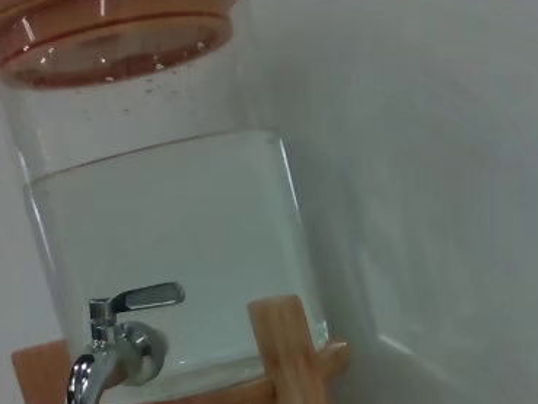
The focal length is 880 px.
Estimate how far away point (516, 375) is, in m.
0.53
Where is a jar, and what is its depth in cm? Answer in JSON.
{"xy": [126, 82], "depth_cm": 45.4}
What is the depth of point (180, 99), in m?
0.46
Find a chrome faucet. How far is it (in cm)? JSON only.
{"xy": [126, 353], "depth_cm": 44.3}
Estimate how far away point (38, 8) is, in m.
0.44
